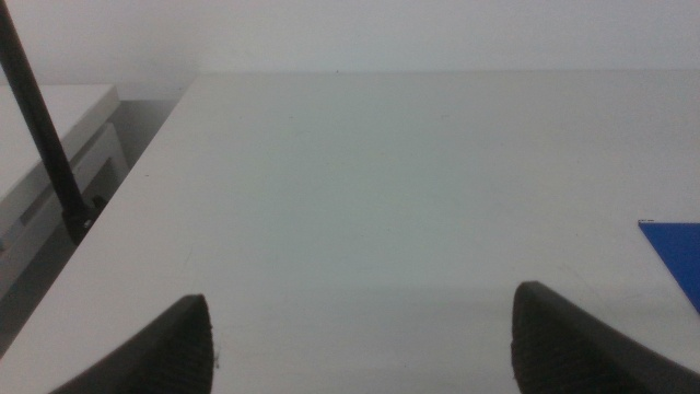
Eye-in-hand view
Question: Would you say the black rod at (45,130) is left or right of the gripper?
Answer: left

